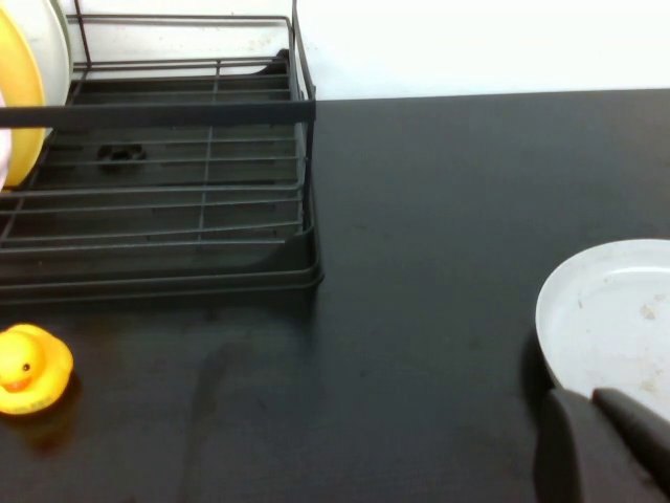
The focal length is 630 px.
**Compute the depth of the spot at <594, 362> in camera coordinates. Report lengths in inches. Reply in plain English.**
The z-distance from the camera to the spot at <594, 362> is 15.6in.

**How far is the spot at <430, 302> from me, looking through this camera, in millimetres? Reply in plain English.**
Along the camera's viewing axis, the spot at <430, 302> is 440mm out.

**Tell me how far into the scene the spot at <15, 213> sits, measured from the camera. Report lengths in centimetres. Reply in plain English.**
The z-distance from the camera to the spot at <15, 213> is 46.8cm.

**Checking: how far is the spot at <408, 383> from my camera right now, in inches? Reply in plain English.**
The camera sees the spot at <408, 383> at a depth of 15.2in.

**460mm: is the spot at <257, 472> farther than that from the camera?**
no

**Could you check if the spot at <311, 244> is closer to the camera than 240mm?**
no

